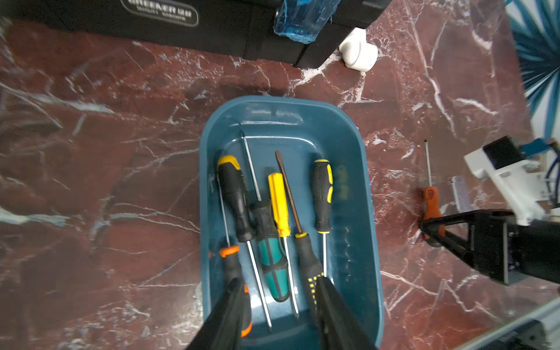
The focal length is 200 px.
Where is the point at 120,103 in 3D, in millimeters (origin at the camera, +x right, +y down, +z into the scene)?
(-164, -68, 201)

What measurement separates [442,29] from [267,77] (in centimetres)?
39.3

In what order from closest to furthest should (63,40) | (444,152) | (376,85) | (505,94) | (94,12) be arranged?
(94,12) → (63,40) → (376,85) → (444,152) → (505,94)

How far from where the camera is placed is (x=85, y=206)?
0.18m

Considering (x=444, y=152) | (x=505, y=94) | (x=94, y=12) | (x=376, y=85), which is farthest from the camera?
(x=505, y=94)

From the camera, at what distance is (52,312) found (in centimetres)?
16.8

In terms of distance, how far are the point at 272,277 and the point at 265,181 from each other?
3.82 inches

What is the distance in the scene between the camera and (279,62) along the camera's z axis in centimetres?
26.5

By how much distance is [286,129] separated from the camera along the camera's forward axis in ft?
0.78

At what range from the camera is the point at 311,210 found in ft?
0.82

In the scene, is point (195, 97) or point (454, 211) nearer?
point (195, 97)

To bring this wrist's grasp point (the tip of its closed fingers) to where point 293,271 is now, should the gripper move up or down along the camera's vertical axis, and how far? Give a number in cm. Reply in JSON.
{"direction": "down", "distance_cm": 5.7}

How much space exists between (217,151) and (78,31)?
0.562 feet

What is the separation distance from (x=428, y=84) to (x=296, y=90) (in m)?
0.27

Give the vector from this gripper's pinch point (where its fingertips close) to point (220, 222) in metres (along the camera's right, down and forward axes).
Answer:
(-0.063, -0.002, 0.114)

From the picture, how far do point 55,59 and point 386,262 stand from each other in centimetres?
43.9

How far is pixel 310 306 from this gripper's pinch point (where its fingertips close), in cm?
15.5

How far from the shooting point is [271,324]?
0.699ft

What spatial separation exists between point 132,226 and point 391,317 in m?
0.34

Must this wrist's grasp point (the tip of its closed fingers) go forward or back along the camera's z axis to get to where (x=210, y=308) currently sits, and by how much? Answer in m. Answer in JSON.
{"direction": "forward", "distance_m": 0.050}

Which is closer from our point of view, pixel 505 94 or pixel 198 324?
pixel 198 324

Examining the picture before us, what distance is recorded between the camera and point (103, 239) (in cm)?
18.4

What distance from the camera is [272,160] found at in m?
0.24

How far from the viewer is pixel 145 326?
185 mm

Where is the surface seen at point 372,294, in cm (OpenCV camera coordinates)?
(9.4, 11.3, 19.7)

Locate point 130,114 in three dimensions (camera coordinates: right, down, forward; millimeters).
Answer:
(-155, -58, 203)
